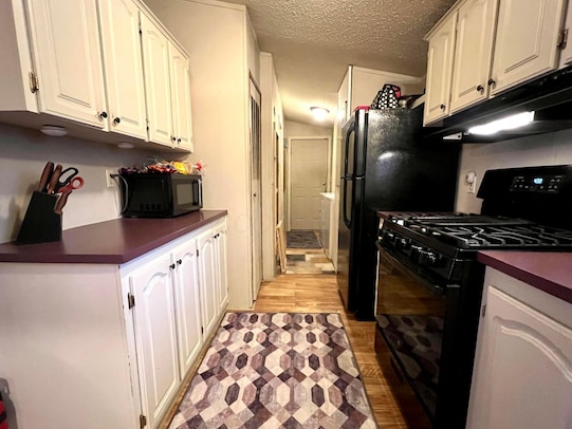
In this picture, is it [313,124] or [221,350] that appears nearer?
[221,350]

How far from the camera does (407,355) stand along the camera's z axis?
4.39 feet

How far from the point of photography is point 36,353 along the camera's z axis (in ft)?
3.40

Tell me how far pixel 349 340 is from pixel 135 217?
180 cm

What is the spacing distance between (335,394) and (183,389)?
2.88 feet

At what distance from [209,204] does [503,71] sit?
6.97 ft

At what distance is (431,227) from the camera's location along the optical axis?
1296 mm

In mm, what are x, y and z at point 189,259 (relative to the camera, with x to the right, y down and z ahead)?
(-574, 272, 1628)

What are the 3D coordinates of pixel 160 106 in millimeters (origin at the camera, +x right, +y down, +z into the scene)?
(-832, -712, 1834)

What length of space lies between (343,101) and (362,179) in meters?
1.62

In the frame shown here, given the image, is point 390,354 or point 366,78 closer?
point 390,354

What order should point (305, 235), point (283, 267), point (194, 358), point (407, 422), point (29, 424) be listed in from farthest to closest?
point (305, 235)
point (283, 267)
point (194, 358)
point (407, 422)
point (29, 424)

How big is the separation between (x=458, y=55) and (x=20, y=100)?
2.06m

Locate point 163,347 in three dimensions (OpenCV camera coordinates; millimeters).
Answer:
(-591, 642, 1299)

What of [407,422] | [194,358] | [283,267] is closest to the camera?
[407,422]

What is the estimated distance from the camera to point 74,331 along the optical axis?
3.35 ft

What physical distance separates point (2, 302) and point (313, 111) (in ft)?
15.5

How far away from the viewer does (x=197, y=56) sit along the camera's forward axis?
232 centimetres

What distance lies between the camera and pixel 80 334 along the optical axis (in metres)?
1.02

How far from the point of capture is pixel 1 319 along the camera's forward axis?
1.02 metres

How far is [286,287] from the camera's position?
3074mm

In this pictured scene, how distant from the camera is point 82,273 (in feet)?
3.24

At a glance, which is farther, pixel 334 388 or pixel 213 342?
pixel 213 342
